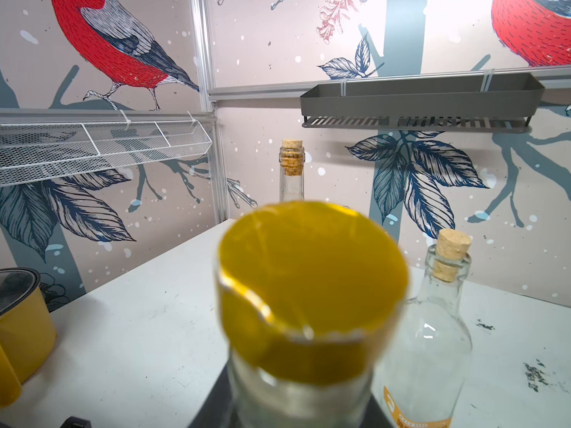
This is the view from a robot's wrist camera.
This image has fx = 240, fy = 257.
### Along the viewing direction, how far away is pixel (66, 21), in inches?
Around 19.9 in.

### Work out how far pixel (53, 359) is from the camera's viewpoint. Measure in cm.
Around 40.7 cm.

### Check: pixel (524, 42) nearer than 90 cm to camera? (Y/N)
Y.

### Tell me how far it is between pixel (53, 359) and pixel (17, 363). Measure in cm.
Around 5.5 cm.

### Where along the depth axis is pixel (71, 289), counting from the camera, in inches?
Around 23.1 in.

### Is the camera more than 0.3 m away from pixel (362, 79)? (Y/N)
Y.

